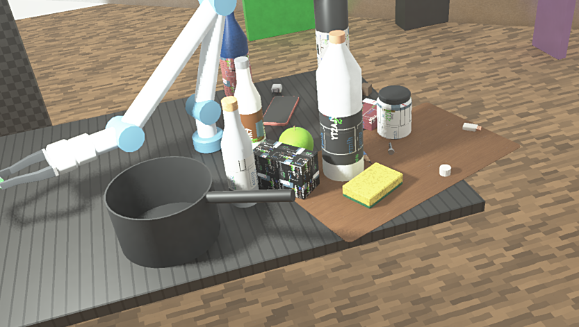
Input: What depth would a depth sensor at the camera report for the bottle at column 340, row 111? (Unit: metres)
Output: 1.16 metres
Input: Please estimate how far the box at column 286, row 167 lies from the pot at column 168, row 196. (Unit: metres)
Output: 0.25 metres
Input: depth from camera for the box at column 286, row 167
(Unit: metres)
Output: 1.19 metres
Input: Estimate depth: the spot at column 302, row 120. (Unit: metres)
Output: 1.49 metres
